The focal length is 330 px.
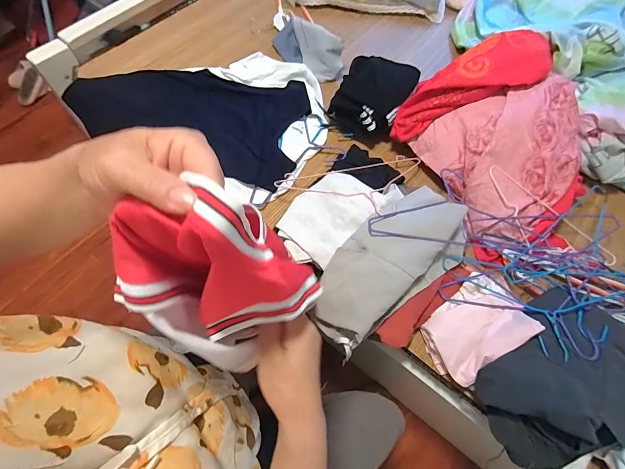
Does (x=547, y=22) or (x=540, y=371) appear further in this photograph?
(x=547, y=22)

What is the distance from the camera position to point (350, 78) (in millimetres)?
856

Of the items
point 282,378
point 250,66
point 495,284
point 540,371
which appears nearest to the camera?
point 282,378

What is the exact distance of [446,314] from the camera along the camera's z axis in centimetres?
66.2

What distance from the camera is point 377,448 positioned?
0.544 meters

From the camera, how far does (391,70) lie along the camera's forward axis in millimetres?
873

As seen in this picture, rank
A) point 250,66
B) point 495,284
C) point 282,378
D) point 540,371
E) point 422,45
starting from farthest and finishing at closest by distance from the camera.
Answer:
1. point 422,45
2. point 250,66
3. point 495,284
4. point 540,371
5. point 282,378

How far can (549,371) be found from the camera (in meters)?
0.558

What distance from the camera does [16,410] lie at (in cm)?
21.9

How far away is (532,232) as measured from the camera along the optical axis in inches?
29.54

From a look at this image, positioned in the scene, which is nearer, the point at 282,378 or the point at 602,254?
the point at 282,378

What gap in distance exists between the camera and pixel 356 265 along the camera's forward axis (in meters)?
0.635

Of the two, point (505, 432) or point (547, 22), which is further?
point (547, 22)

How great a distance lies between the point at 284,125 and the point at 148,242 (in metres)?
0.727

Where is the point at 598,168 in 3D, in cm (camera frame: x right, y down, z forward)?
(70.4, -16.3, 82.0)

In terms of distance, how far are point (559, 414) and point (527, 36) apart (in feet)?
2.651

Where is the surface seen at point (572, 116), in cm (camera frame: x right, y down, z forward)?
(60.2, -27.4, 77.2)

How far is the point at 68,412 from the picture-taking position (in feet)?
0.800

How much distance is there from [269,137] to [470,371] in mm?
699

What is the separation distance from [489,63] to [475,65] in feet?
0.102

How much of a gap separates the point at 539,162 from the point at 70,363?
34.96 inches

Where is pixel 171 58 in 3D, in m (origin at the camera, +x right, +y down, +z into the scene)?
(-0.405, -0.509, 0.961)

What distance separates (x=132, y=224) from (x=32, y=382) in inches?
5.51
